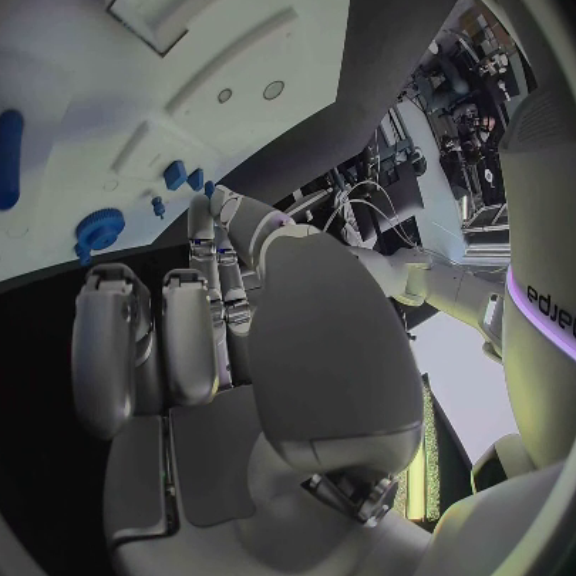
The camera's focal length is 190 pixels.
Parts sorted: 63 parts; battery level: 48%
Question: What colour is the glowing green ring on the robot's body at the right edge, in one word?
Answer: Purple

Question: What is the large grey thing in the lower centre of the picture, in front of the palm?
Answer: It is the thumb of a robotic hand.

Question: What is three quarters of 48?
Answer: 36

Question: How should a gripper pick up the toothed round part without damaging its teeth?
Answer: Grip gently by its flat faces

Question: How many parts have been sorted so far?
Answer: 63 parts

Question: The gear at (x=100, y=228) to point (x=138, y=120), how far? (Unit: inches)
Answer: 4.8 inches

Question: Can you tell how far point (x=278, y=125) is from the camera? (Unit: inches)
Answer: 8.2 inches

